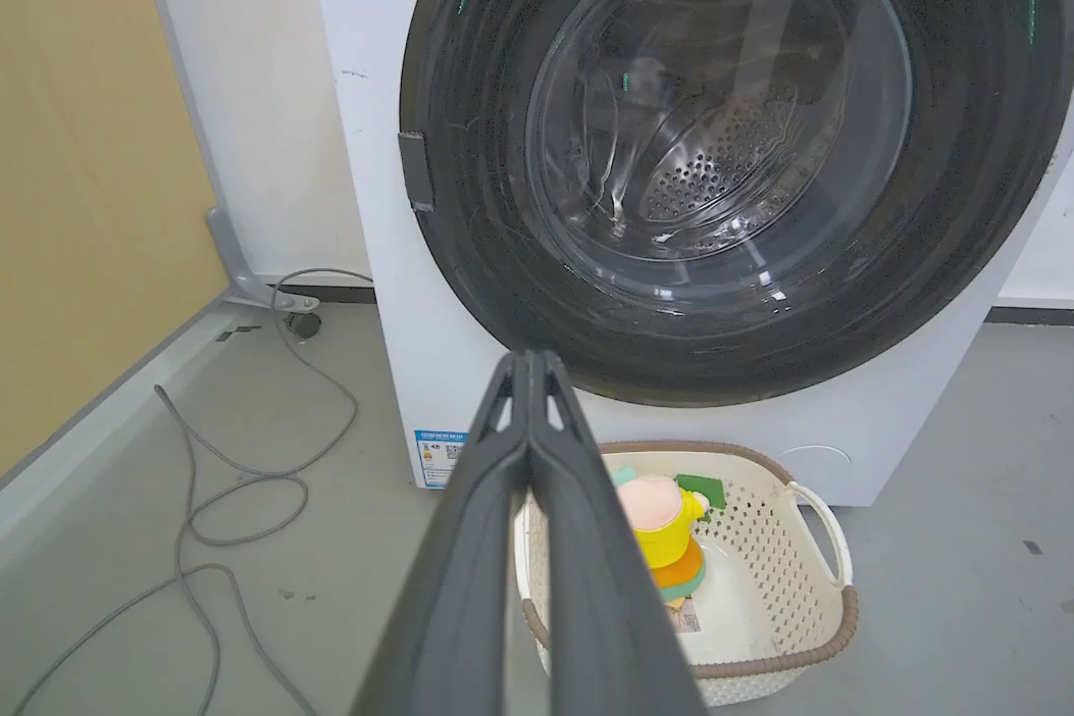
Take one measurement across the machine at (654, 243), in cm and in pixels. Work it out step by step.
Actual size ≈ 58.9 cm
Endpoints: (366, 243), (1022, 243)
Size in pixels = 1022 - 366 = 656 px
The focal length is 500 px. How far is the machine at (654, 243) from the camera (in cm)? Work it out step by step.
Depth = focal length × actual size / size in pixels = 500 × 58.9 / 656 = 44.9 cm
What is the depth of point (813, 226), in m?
0.459
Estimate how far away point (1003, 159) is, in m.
0.353
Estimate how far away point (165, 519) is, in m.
0.676
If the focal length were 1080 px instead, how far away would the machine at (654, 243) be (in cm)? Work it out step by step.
Depth = focal length × actual size / size in pixels = 1080 × 58.9 / 656 = 97.0 cm
